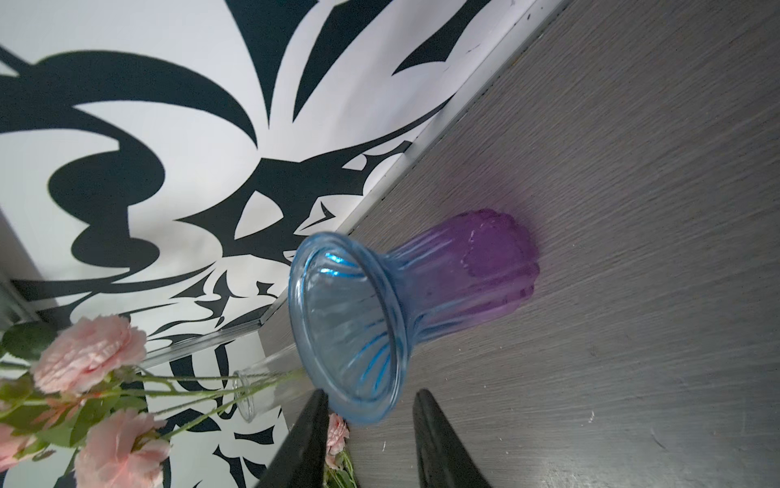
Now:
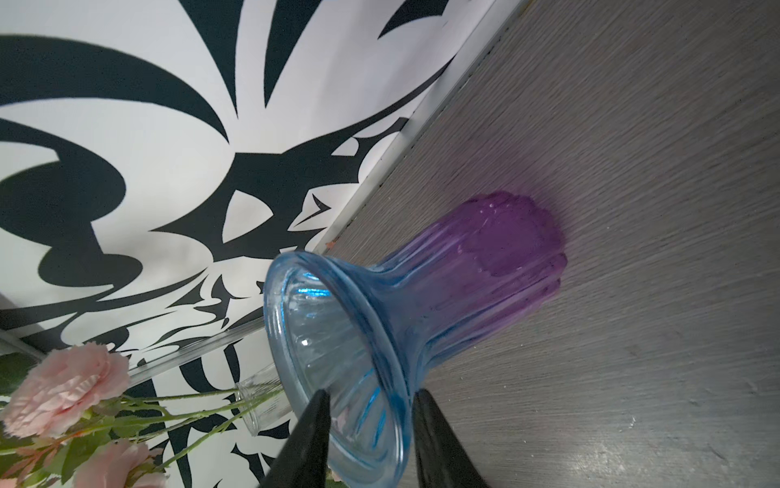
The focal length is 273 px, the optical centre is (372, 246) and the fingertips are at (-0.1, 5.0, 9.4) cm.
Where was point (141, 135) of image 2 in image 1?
[187, 135]
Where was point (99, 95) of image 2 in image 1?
[161, 100]
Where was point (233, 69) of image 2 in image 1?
[273, 88]
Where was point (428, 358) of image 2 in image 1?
[420, 328]
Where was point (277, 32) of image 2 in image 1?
[314, 60]
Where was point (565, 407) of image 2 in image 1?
[537, 404]
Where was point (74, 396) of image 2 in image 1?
[101, 358]
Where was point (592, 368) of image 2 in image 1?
[559, 368]
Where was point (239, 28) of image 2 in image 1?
[284, 55]
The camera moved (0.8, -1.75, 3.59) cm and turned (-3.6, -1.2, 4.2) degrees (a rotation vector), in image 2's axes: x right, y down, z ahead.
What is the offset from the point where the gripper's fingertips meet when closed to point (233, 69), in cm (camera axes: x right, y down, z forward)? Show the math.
In image 1: (273, 88)
Lens distortion: small
Without the rotation = (273, 88) rotated by (3.6, 1.2, -4.2) degrees = (263, 73)
Parallax in x = 263 - 233 = 30 px
Pixels from centre = 263 - 372 = -109 px
Depth = (focal length * move right - pixels from centre * move ahead) / parallax = (273 * 0.8 - (-109) * 3.59) / 30 = (218.4 - (-391.31)) / 30 = 609.71 / 30 = 20.3 cm
Right of the camera ≈ -10.3 cm
Down from the camera ≈ -12.3 cm
Offset = (right, down, depth) - fingertips = (-10.3, -12.3, 20.3) - (-0.1, 5.0, 9.4) = (-10.2, -17.3, 10.9) cm
Would the fingertips close on that exact spot? no
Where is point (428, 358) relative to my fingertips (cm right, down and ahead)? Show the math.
In image 1: (420, 328)
Lens distortion: small
Without the rotation = (420, 328) rotated by (3.6, 1.2, -4.2) degrees = (430, 306)
Parallax in y = 306 - 358 = -52 px
Pixels from centre = 306 - 246 = 60 px
Depth = (focal length * move down - pixels from centre * move ahead) / parallax = (273 * (-1.75) - 60 * 3.59) / (-52) = (-477.75 - 215.4) / (-52) = -693.15 / (-52) = 13.3 cm
Right of the camera ≈ 2.7 cm
Down from the camera ≈ 5.1 cm
Offset = (right, down, depth) - fingertips = (2.7, 5.1, 13.3) - (-0.1, 5.0, 9.4) = (2.8, 0.1, 3.9) cm
Would the fingertips close on that exact spot? no
